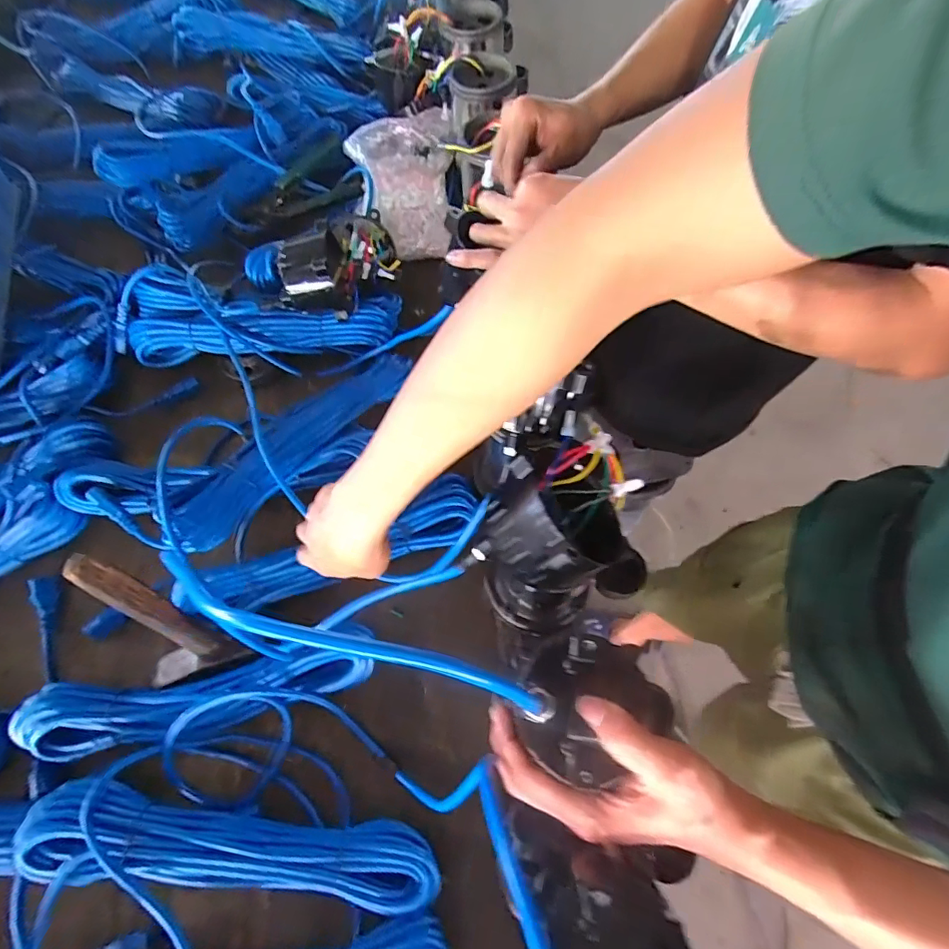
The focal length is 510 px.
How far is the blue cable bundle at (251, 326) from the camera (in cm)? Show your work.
Edges: (117, 304), (388, 341)
True size ~ 36.5 cm
Size in pixels = sqrt((388 - 117)**2 + (341 - 304)**2) = 274 px
Distance from the camera = focal length * true size / size in pixels = 510 * 36.5 / 274 = 67.9 cm
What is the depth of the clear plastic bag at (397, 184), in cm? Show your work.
Edges: (402, 116), (402, 260)
True size ~ 21.5 cm
Size in pixels = 260 - 116 = 144 px
Distance from the camera = focal length * true size / size in pixels = 510 * 21.5 / 144 = 76.1 cm
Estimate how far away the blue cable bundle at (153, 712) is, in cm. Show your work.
Edges: (8, 728), (366, 678)
True size ~ 36.7 cm
Size in pixels = sqrt((366 - 8)**2 + (728 - 678)**2) = 361 px
Distance from the camera = focal length * true size / size in pixels = 510 * 36.7 / 361 = 51.8 cm
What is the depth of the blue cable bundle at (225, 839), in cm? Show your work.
Edges: (13, 834), (439, 874)
True size ~ 37.5 cm
Size in pixels = sqrt((439 - 13)**2 + (874 - 834)**2) = 428 px
Distance from the camera = focal length * true size / size in pixels = 510 * 37.5 / 428 = 44.7 cm
